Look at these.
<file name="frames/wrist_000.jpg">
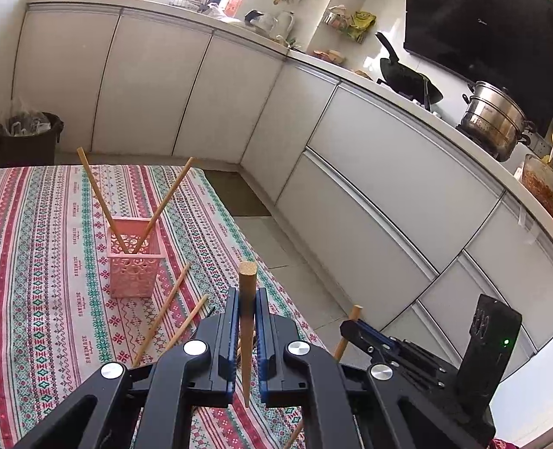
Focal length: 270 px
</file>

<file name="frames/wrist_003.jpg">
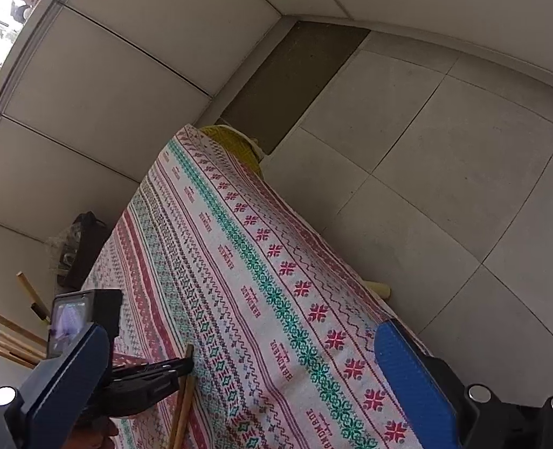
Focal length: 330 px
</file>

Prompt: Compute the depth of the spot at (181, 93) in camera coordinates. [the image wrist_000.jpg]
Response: 39.8 in

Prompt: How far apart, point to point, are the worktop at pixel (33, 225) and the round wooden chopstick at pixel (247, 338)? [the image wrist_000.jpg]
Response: 18.1 in

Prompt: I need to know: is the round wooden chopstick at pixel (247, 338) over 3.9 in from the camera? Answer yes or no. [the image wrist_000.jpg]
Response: Yes

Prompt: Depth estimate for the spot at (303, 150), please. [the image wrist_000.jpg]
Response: 43.7 in

